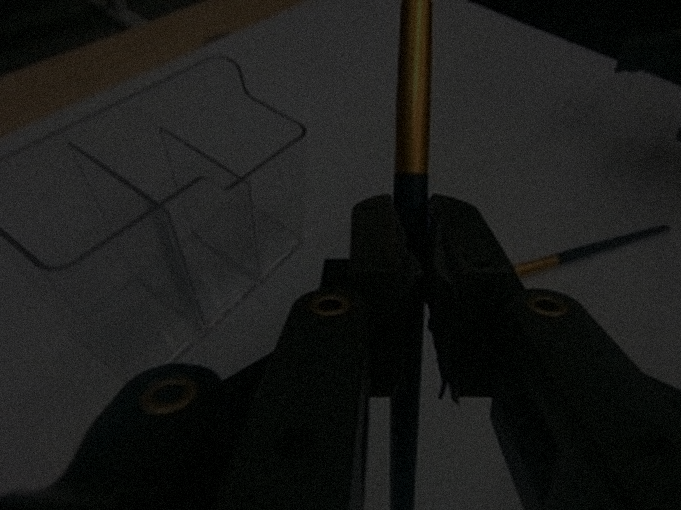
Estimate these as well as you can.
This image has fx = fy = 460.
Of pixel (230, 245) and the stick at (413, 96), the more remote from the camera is pixel (230, 245).
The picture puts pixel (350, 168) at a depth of 34 cm.
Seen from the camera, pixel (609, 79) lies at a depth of 46 cm.
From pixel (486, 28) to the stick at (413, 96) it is 49 cm.
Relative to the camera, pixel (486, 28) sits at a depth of 50 cm.
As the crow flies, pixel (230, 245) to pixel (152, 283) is 4 cm.
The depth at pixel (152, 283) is 19 cm.
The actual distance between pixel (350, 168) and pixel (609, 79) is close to 32 cm.
